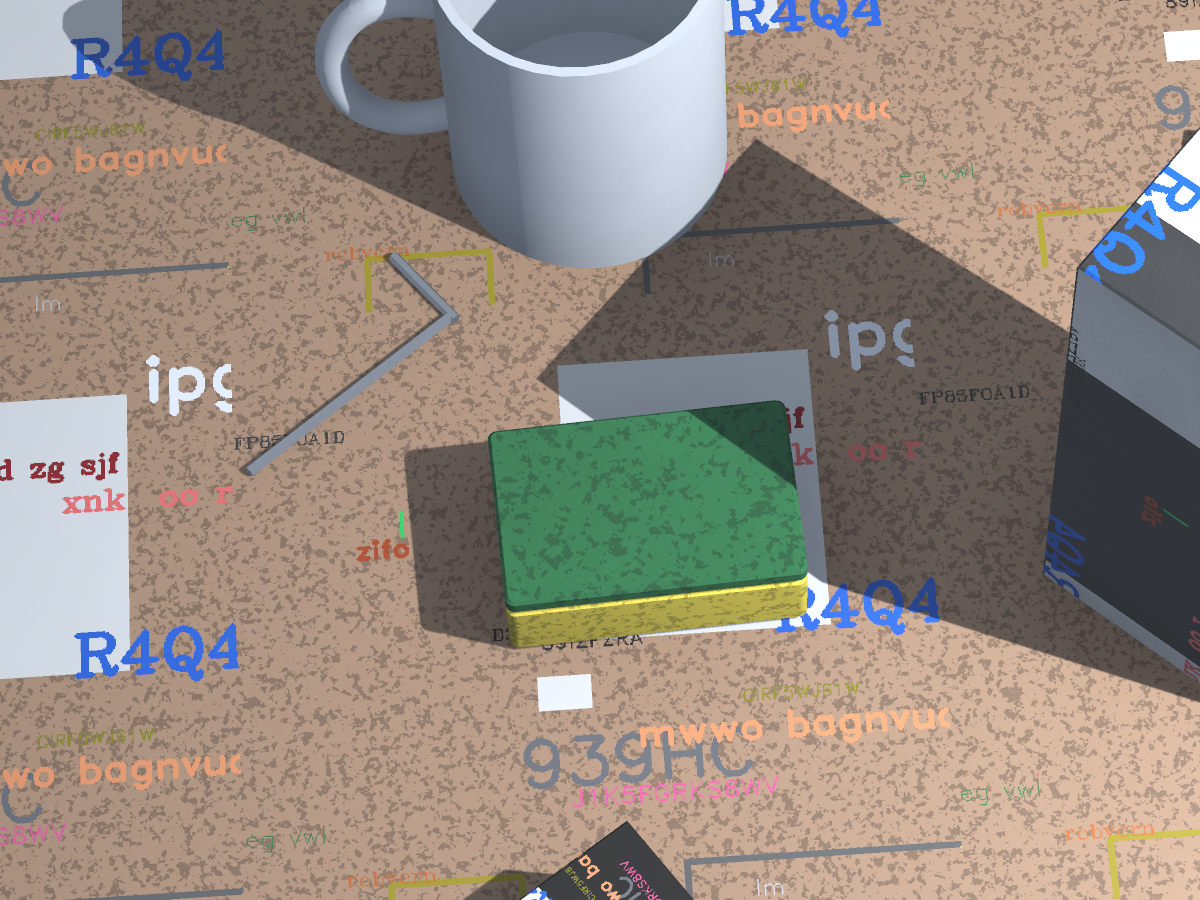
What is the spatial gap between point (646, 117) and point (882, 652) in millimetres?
169

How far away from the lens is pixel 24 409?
1426 millimetres

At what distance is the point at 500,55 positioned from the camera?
1.346 m

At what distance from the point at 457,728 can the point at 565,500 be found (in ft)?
0.239

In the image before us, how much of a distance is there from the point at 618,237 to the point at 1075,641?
184mm

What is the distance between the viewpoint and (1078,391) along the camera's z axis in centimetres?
128.0

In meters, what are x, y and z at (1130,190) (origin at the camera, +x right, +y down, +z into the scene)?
(0.161, -0.079, 1.447)

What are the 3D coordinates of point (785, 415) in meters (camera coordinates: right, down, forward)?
(0.054, -0.010, 1.381)

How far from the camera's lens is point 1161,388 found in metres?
1.244

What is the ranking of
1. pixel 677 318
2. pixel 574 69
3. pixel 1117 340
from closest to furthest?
1. pixel 1117 340
2. pixel 574 69
3. pixel 677 318

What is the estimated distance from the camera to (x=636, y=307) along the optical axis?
143.4 cm

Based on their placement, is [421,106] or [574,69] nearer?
[574,69]

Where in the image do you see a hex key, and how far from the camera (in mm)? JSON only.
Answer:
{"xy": [373, 374], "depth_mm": 1423}

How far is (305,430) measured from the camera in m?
1.416

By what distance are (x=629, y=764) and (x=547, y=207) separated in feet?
0.557

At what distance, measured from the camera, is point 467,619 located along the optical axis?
4.557 feet

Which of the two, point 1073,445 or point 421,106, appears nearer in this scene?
point 1073,445

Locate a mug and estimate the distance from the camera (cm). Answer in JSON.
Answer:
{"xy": [562, 128], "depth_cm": 136.8}

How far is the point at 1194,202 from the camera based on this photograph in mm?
1232
